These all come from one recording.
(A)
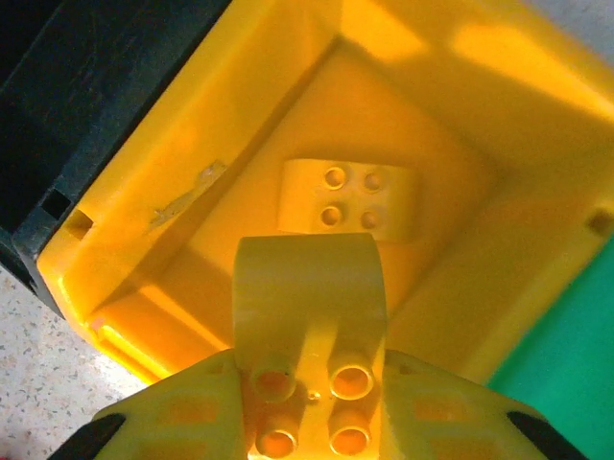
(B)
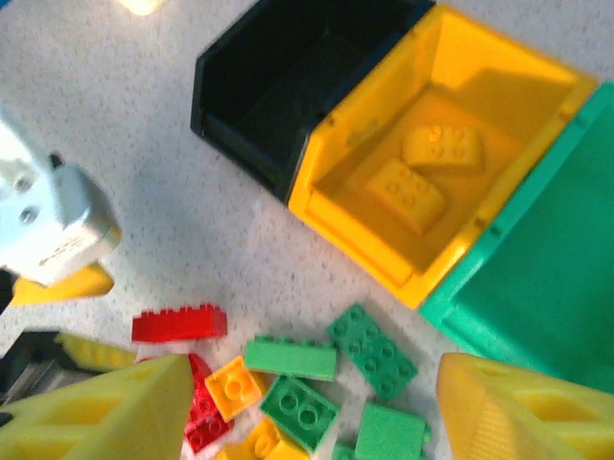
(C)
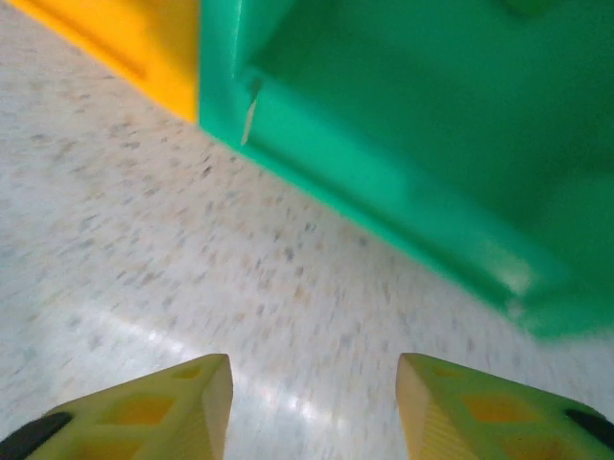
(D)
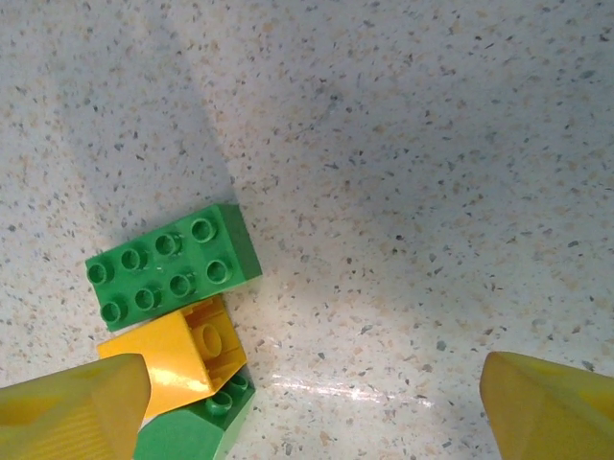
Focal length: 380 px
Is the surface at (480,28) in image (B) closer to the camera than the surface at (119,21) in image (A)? No.
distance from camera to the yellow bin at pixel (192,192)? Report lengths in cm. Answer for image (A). 13.9 cm.
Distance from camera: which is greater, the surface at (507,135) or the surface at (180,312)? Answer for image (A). The surface at (180,312).
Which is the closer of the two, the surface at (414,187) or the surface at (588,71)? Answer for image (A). The surface at (588,71).
